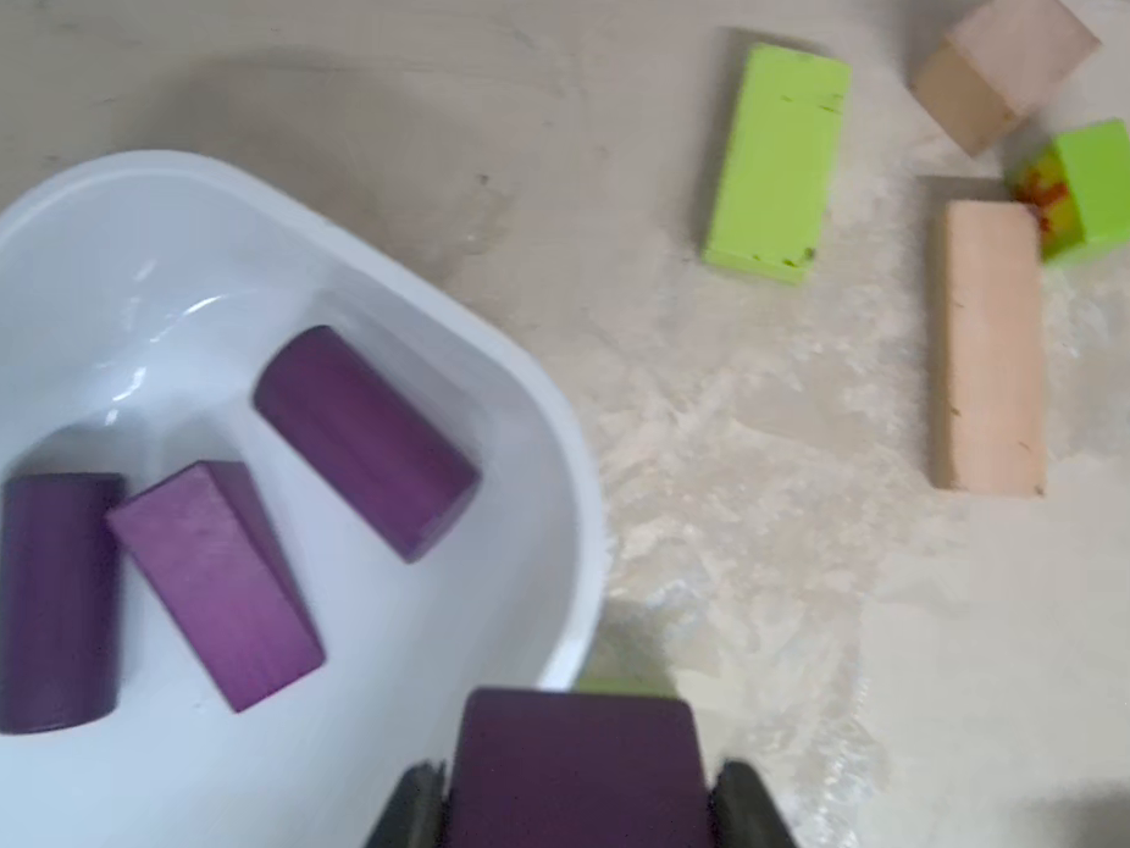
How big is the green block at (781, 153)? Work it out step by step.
True size ≈ 6.2 cm
Opposite edges: (754, 274), (804, 52)
Apparent size = √((804 − 754)² + (274 − 52)²) = 228 px
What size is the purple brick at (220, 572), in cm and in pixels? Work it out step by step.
True size ≈ 6.1 cm
Opposite edges: (167, 478), (285, 685)
Apparent size = √((285 − 167)² + (685 − 478)²) = 238 px
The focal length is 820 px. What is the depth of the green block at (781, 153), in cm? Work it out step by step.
Depth = focal length × true size ÷ apparent size = 820 × 6.2 ÷ 228 = 22.3 cm
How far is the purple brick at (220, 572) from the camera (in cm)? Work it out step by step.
Depth = focal length × true size ÷ apparent size = 820 × 6.1 ÷ 238 = 21.0 cm
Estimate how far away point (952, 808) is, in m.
0.22
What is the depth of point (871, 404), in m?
0.23
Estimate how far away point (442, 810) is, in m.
0.09
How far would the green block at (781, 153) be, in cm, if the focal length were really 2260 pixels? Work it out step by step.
Depth = focal length × true size ÷ apparent size = 2260 × 6.2 ÷ 228 = 61.5 cm
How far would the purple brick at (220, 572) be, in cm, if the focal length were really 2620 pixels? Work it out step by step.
Depth = focal length × true size ÷ apparent size = 2620 × 6.1 ÷ 238 = 67.2 cm
